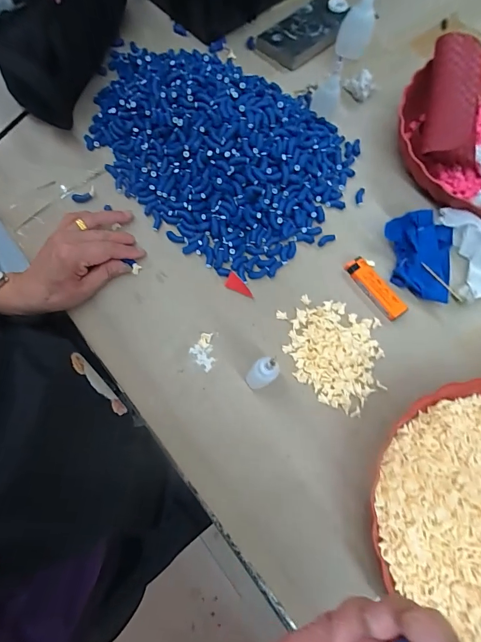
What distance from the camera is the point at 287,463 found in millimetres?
372

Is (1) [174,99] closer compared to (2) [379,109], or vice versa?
(1) [174,99]

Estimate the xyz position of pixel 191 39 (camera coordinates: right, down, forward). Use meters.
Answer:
(-0.072, -0.406, 0.507)

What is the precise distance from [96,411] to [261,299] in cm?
21.0

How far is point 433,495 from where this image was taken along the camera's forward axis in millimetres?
362

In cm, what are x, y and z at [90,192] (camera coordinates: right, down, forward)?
(-18.3, -15.7, 42.5)

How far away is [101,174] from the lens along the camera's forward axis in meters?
0.437

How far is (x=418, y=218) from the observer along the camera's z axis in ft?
1.437

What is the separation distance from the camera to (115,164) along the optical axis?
17.29 inches

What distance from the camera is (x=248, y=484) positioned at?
1.215ft

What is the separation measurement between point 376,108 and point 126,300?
453 millimetres

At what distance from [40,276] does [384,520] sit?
1.325 feet

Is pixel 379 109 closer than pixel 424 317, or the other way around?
pixel 424 317

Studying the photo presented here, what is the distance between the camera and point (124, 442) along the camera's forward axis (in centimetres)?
32.5

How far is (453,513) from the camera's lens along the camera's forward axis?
0.354 meters

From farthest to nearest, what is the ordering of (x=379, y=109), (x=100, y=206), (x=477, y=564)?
(x=379, y=109) > (x=100, y=206) > (x=477, y=564)

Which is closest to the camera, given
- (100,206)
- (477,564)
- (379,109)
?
(477,564)

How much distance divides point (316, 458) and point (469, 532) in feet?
0.466

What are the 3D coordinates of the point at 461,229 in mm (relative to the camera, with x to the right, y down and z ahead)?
(258, -108, 443)

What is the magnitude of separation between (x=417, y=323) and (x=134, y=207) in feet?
1.164

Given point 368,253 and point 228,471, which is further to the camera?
point 368,253

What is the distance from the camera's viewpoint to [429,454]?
0.369 m

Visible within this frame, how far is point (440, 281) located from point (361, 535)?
0.279 metres
